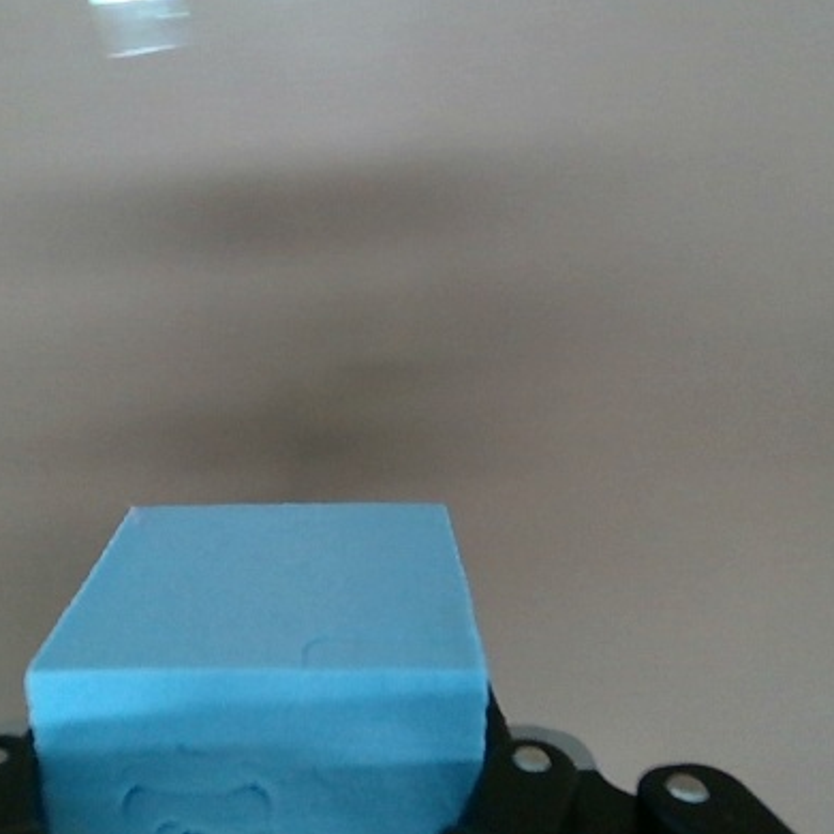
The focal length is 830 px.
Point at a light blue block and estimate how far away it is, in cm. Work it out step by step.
Location: (255, 689)
Opposite edges: (26, 685), (486, 685)
Size in the image = 486 - 26 = 460 px
True size ≈ 6.0 cm
Depth = focal length × true size / size in the image = 830 × 6.0 / 460 = 10.8 cm
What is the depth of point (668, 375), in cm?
33.7
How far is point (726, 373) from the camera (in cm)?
33.7
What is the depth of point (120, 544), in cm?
14.3
